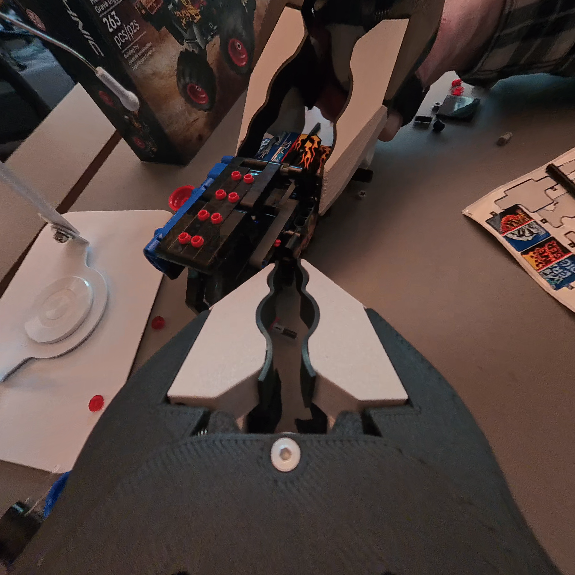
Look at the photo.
Operator: The spot at pixel 366,402 — depth, in cm? Answer in a sentence.
Robot: The camera is 6.3 cm from the spot at pixel 366,402.
Operator: does the spot at pixel 92,236 exceed 13 cm in distance from the camera
(Y/N)
Robot: Y.
Operator: I'd like to know the distance between the spot at pixel 271,429 and the spot at pixel 516,444. In cm, please. Answer in a sentence.
Robot: The distance is about 14.1 cm.
Operator: Distance between the spot at pixel 343,266 and the spot at pixel 366,402 please
In cm, please. Answer in a sentence.
Robot: My estimate is 14.4 cm.
